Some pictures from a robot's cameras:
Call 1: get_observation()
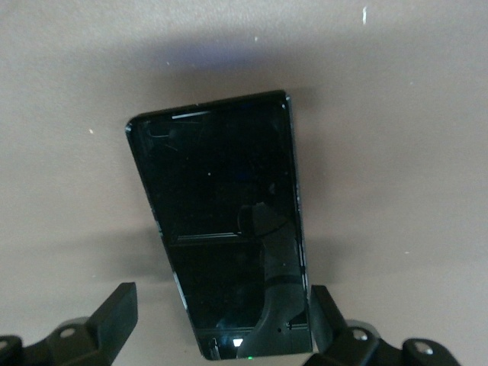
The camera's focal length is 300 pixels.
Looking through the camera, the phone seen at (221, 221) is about 14 centimetres away.
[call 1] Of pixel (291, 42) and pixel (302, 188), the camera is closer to pixel (291, 42).
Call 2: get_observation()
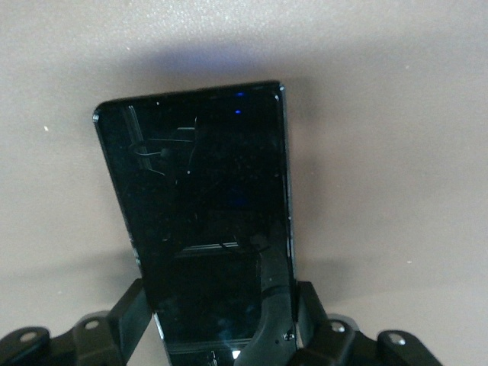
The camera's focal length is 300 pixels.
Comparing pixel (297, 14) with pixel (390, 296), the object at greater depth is pixel (390, 296).
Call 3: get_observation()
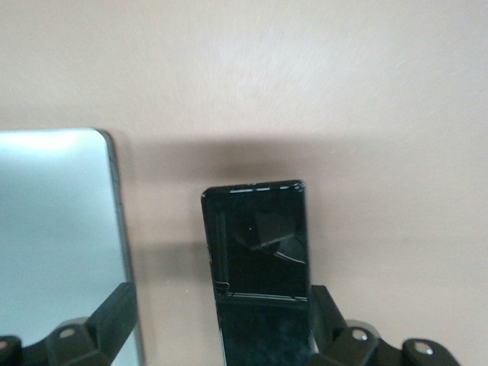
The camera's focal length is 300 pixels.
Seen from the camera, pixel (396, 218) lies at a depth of 20 centimetres.
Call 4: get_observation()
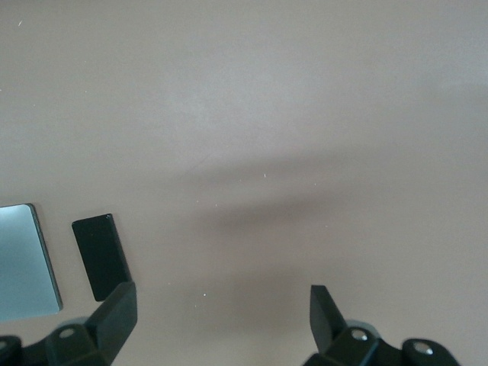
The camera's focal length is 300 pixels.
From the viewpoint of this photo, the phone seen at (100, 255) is 53 centimetres away.
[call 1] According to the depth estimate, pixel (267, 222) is 14 centimetres from the camera.
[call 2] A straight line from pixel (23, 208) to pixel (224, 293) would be 10 centimetres long.
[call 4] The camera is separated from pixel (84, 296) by 55 centimetres.
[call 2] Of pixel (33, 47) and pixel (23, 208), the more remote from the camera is pixel (23, 208).
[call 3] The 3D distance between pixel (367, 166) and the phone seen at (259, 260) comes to 10 centimetres.
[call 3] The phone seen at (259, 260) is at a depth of 20 centimetres.
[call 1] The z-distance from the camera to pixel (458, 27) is 12 centimetres.
